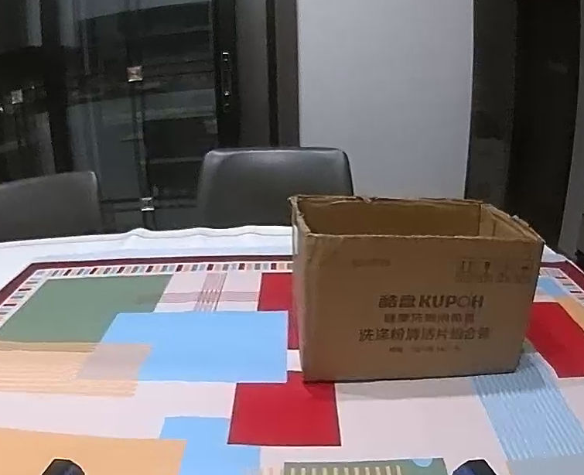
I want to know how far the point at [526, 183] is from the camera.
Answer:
3.33 meters or so.
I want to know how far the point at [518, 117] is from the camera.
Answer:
3.42 meters or so.
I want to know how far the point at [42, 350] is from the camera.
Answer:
0.51 meters or so.
